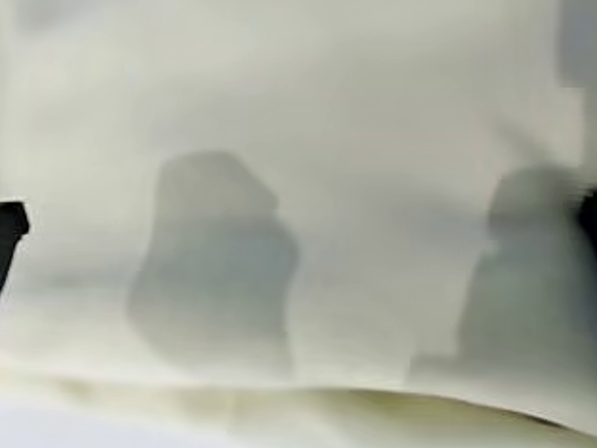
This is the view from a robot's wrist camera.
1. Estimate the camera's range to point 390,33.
Approx. 98 mm
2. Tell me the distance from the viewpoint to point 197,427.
Approx. 121 mm
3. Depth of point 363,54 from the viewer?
Approx. 101 mm
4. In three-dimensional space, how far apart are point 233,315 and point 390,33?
Approx. 58 mm
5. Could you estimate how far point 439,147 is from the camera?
Approx. 95 mm
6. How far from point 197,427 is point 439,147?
Approx. 75 mm
